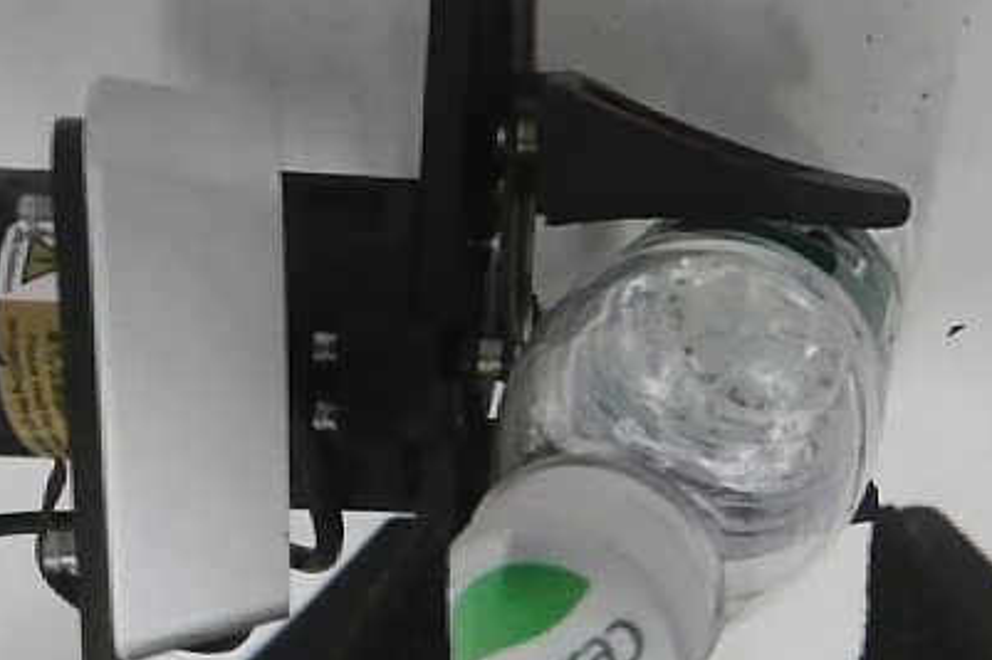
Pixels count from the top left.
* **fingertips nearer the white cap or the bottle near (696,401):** the white cap
